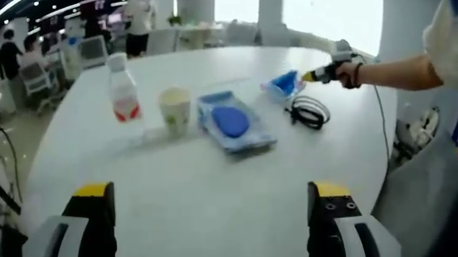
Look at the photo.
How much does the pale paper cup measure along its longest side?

95 mm.

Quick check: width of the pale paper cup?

53 mm.

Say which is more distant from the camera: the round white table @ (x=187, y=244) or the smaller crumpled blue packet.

The smaller crumpled blue packet.

